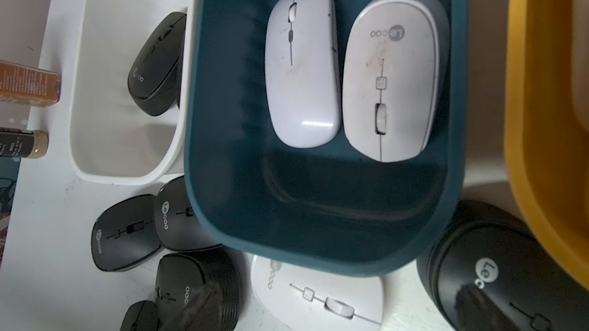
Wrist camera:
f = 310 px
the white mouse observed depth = 18.4 cm
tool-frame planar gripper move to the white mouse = left by 1.7 cm and down by 8.7 cm
